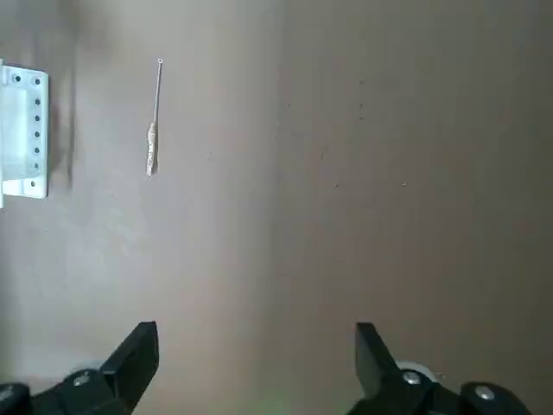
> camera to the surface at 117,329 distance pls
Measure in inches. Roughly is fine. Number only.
26
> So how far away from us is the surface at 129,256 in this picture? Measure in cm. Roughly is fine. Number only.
62
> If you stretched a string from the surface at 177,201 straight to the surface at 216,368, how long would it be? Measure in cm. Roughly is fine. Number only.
34
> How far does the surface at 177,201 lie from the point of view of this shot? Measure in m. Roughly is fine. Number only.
0.60
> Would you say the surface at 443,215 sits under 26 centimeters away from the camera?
nope
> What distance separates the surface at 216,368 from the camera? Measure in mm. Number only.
653
